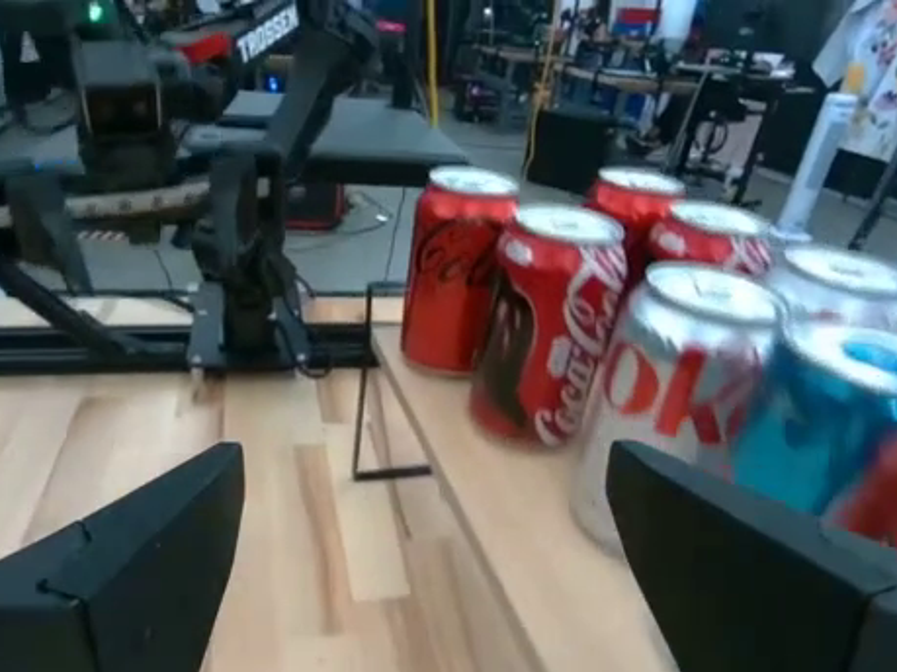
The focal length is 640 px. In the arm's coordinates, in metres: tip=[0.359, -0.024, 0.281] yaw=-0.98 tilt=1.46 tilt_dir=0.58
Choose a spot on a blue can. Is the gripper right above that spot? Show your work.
Blue can: pixel (862, 383)
Where the gripper would land: below the image
Error right in the image ≈ 0.126 m
Error up in the image ≈ 0.061 m
Image right, in the arm's axes = (cos(yaw), sin(yaw)) = (cos(-0.98), sin(-0.98)) = (0.557, -0.830)
Image up, in the arm's axes = (-sin(yaw), cos(yaw)) = (0.830, 0.557)
Move = error right × image right + error up × image up = 0.126 × (0.557, -0.830) + 0.061 × (0.830, 0.557) = (0.121, -0.071) m
Goal = tip + move = (0.359, -0.024) + (0.121, -0.071) = (0.480, -0.095) m
Length of the move = √(0.121² + (-0.071)²) = 0.140 m
Lined up (within 0.02 m)? 0.140 ≥ 0.02, so no
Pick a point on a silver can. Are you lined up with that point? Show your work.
Silver can: pixel (837, 284)
Where the gripper would land: below the image
Error right in the image ≈ 0.193 m
Error up in the image ≈ 0.169 m
Image right, in the arm's axes = (cos(yaw), sin(yaw)) = (cos(-0.98), sin(-0.98)) = (0.557, -0.830)
Image up, in the arm's axes = (-sin(yaw), cos(yaw)) = (0.830, 0.557)
Move = error right × image right + error up × image up = 0.193 × (0.557, -0.830) + 0.169 × (0.830, 0.557) = (0.248, -0.066) m
Goal = tip + move = (0.359, -0.024) + (0.248, -0.066) = (0.607, -0.090) m
Length of the move = √(0.248² + (-0.066)²) = 0.257 m
Lined up (within 0.02 m)? 0.257 ≥ 0.02, so no
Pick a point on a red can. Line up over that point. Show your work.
Red can: pixel (468, 202)
Where the gripper would land: below the image
Error right in the image ≈ 0.045 m
Error up in the image ≈ 0.270 m
Image right, in the arm's axes = (cos(yaw), sin(yaw)) = (cos(-0.98), sin(-0.98)) = (0.557, -0.830)
Image up, in the arm's axes = (-sin(yaw), cos(yaw)) = (0.830, 0.557)
Move = error right × image right + error up × image up = 0.045 × (0.557, -0.830) + 0.270 × (0.830, 0.557) = (0.249, 0.113) m
Goal = tip + move = (0.359, -0.024) + (0.249, 0.113) = (0.608, 0.089) m
Length of the move = √(0.249² + 0.113²) = 0.273 m
Lined up before moving (within 0.02 m)? 0.273 ≥ 0.02, so no
